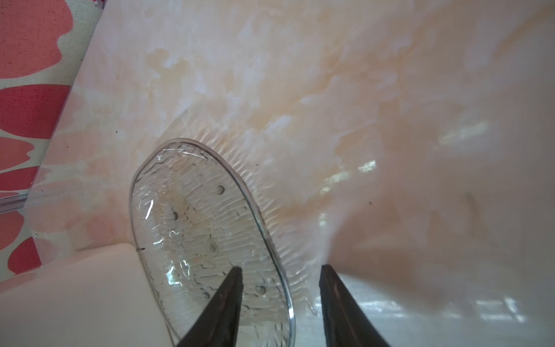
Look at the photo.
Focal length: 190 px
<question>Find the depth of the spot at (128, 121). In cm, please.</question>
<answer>17.7cm</answer>
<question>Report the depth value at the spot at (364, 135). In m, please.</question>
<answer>0.081m</answer>
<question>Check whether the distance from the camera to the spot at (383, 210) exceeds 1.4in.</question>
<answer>yes</answer>
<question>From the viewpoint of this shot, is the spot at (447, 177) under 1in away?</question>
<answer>no</answer>
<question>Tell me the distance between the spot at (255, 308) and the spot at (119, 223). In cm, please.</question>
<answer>19.4cm</answer>
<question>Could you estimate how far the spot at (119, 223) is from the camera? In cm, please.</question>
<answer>22.4cm</answer>
